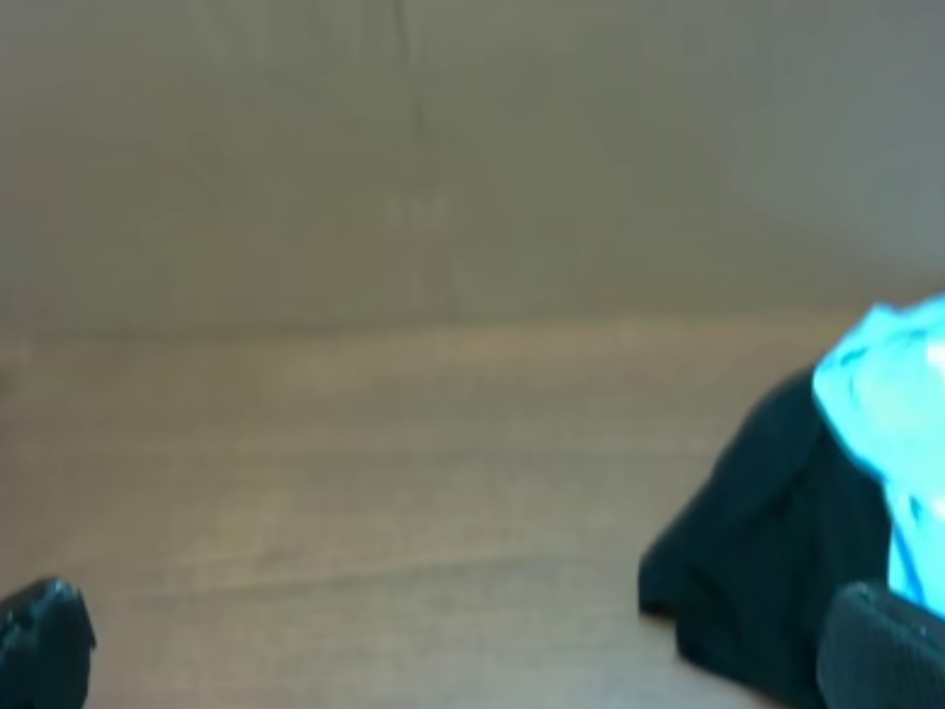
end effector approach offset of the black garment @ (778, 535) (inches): 12
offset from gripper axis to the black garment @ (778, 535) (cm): 20 to the right, 24 down
